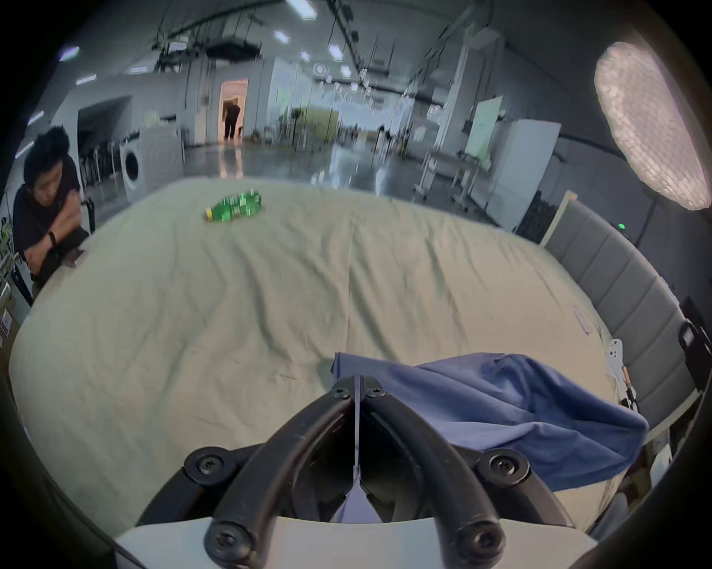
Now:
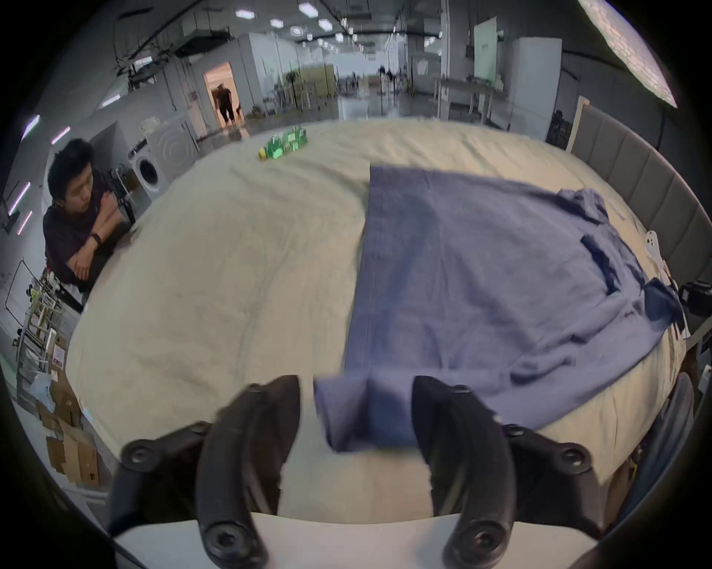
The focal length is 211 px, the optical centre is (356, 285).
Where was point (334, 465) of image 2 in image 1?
out of view
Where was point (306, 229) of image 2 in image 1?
[196, 370]
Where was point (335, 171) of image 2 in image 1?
[257, 279]
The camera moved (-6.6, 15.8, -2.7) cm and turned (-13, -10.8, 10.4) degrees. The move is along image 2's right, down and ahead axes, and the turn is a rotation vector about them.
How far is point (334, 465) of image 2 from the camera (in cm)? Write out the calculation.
Match in image 1: out of view, so can't triangulate
Depth ~ 12.3 cm
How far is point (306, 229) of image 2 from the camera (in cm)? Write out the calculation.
Match in image 1: (196, 370)
Lens distortion: too large to triangulate
Depth ~ 27.4 cm
